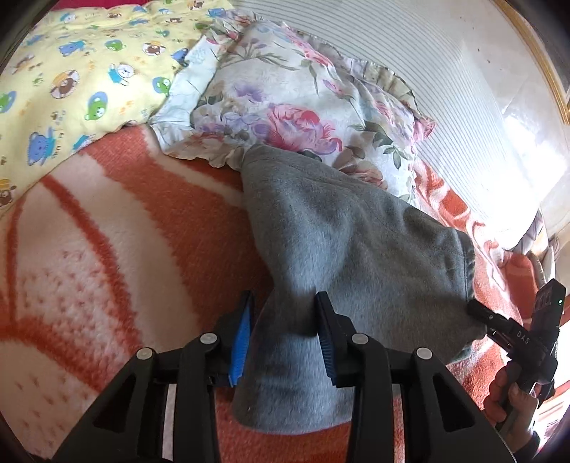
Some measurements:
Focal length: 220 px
Q1. What distance separates the point at (434, 100) from the camera? Measure in cm. Number only.
A1. 30.7

Q2. I'd like the distance from the camera to the point at (211, 248). Measure in cm. Number only.
A2. 17.9

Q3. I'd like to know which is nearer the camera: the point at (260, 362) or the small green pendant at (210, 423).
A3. Not in this picture.

